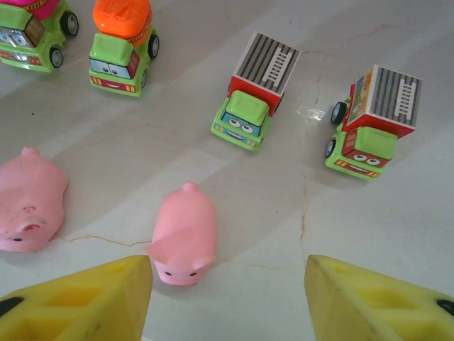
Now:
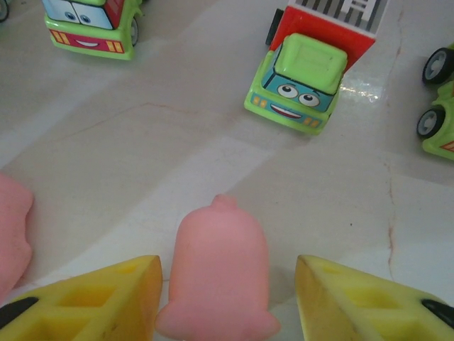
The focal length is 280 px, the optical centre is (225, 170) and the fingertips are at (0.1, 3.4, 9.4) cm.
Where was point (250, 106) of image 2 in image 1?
[214, 130]
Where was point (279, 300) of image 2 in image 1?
[225, 258]
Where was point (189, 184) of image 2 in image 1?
[172, 179]
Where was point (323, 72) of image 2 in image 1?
[253, 113]
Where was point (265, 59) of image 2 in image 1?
[224, 102]
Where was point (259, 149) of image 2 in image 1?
[220, 159]
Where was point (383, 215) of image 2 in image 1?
[299, 207]
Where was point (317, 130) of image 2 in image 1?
[256, 148]
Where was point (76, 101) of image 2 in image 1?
[102, 121]
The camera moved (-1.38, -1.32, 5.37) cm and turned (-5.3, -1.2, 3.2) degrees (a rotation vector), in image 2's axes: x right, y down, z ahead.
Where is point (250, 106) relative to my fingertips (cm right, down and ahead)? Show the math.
Match in image 1: (214, 130)
Lens distortion: small
With the camera's turn undone = (214, 130) rotated by (5.3, 1.2, -3.2) degrees = (217, 104)
Disparity in x = 217 - 250 = -33 px
Pixels from centre = 217 - 225 = -8 px
Depth = (focal length · move right - pixels from centre · move ahead) / disparity = (280 · (-1.38) - (-8) · 5.37) / (-33) = (-386.4 - (-42.96)) / (-33) = -343.44 / (-33) = 10.4 cm
Right of the camera = (x - centre x) · depth / focal length = (250 - 225) · 10.4 / 280 = 0.9 cm
Down from the camera = (y - centre y) · depth / focal length = (106 - 170) · 10.4 / 280 = -2.4 cm
From the fingertips = (right, down, depth) - fingertips = (0.9, -2.4, 10.4) - (0.1, 3.4, 9.4) = (0.8, -5.8, 1.0) cm
Between the fingers? no
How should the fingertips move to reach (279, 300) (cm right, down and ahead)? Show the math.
Match in image 1: (225, 258)
Lens distortion: small
With the camera's turn undone = (225, 258) rotated by (5.3, 1.2, -3.2) degrees = (235, 230)
Disparity in y = 230 - 300 = -70 px
Pixels from centre = 230 - 170 = 60 px
Depth = (focal length · move down - pixels from centre · move ahead) / disparity = (280 · (-1.32) - 60 · 5.37) / (-70) = (-369.6 - 322.2) / (-70) = -691.8 / (-70) = 9.9 cm
Right of the camera = (x - centre x) · depth / focal length = (279 - 225) · 9.9 / 280 = 1.9 cm
Down from the camera = (y - centre y) · depth / focal length = (300 - 170) · 9.9 / 280 = 4.6 cm
From the fingertips = (right, down, depth) - fingertips = (1.9, 4.6, 9.9) - (0.1, 3.4, 9.4) = (1.8, 1.2, 0.5) cm
Between the fingers? maybe
